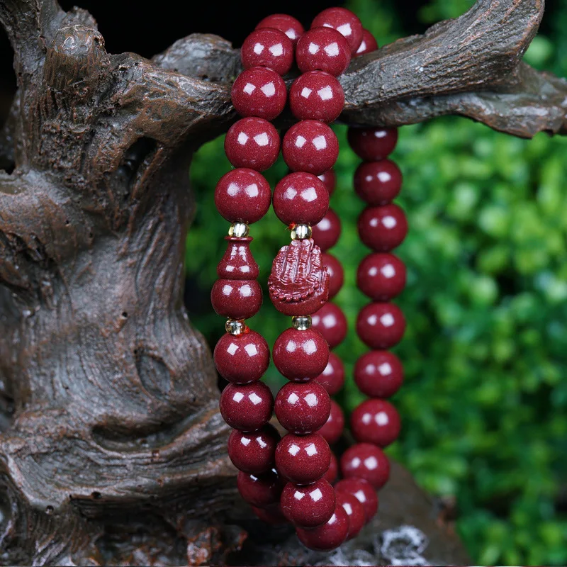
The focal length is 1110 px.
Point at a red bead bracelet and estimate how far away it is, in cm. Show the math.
Location: (309, 288)
Edge pixels: (296, 20), (313, 548)
Size in the image = √((313 - 296)² + (548 - 20)²) = 528 px
Real size ≈ 7.8 cm
Distance from the camera = focal length × real size / size in the image = 1110 × 7.8 / 528 = 16.4 cm
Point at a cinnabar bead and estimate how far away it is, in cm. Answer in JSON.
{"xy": [300, 354], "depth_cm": 15.8}
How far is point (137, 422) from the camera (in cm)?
18.0
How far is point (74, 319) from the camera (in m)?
0.18
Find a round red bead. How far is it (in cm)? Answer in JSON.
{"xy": [310, 147], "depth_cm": 16.1}
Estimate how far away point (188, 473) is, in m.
0.18
